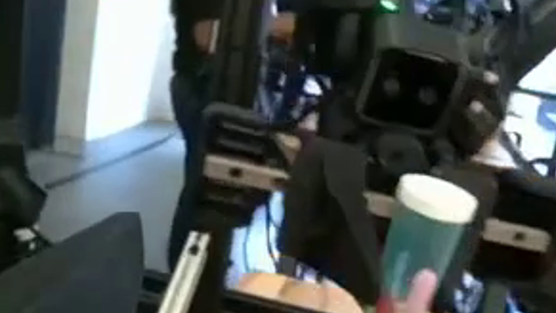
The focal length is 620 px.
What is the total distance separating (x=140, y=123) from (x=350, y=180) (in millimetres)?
4396

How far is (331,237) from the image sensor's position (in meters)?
0.26

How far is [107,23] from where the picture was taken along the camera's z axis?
3888 mm

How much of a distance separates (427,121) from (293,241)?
0.09 m

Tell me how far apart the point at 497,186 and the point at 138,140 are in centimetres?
448.5

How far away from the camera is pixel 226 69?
0.60 meters

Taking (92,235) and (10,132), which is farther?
(10,132)

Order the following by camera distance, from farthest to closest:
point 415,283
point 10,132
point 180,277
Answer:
point 10,132 > point 180,277 > point 415,283

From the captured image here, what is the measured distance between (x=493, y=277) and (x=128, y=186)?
352.6cm

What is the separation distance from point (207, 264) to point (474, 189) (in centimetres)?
40.6

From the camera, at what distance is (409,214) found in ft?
0.69

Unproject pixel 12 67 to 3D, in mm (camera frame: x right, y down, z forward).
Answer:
(-291, -98, 694)

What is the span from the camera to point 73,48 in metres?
3.87

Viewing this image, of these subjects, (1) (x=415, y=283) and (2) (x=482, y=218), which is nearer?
(1) (x=415, y=283)

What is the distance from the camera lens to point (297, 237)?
0.28m

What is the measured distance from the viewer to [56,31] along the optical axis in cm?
382.4

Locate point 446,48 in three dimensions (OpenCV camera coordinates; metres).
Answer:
(0.081, -0.052, 0.291)

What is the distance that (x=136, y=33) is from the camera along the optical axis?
4.21 meters

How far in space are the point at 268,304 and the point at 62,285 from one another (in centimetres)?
63.6

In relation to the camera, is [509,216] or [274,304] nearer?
[509,216]

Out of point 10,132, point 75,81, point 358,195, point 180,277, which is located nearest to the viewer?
point 358,195

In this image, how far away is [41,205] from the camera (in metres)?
0.71

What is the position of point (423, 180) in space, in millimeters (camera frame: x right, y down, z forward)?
(53, 9, 225)
